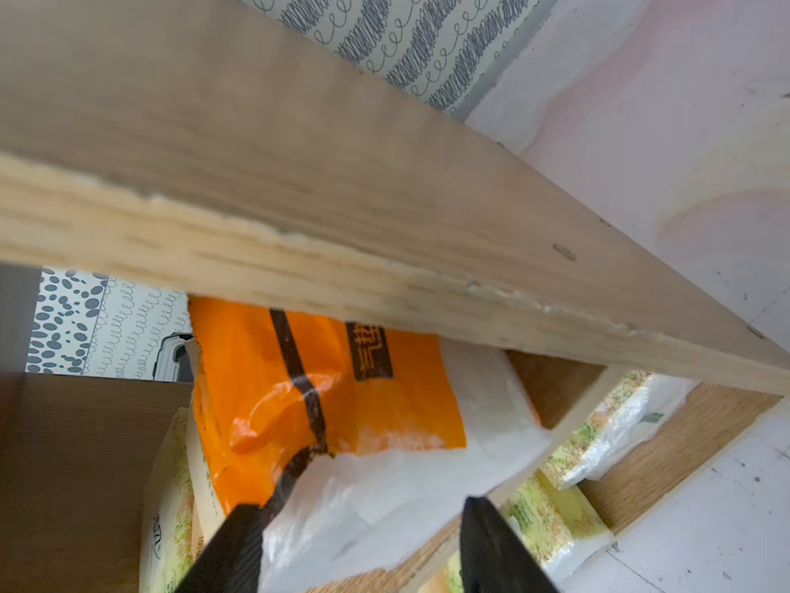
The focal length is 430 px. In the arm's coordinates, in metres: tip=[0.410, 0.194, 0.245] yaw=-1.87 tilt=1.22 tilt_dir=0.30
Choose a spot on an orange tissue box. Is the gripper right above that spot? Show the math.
Orange tissue box: at (307, 395)
Spot straight below the gripper: (362, 523)
Error right in the picture ~ -0.009 m
Error up in the picture ~ 0.026 m
Picture right, in the arm's axes = (cos(yaw), sin(yaw)) = (cos(-1.87), sin(-1.87)) = (-0.295, -0.956)
Picture up, in the arm's axes = (-sin(yaw), cos(yaw)) = (0.956, -0.295)
Move = error right * picture right + error up * picture up = -0.009 * (-0.295, -0.956) + 0.026 * (0.956, -0.295) = (0.028, 0.001) m
Target = tip + move = (0.410, 0.194) + (0.028, 0.001) = (0.438, 0.195) m
Distance to move = sqrt(0.028**2 + 0.001**2) = 0.028 m
Lined up (within 0.02 m)? 0.028 >= 0.02, so no
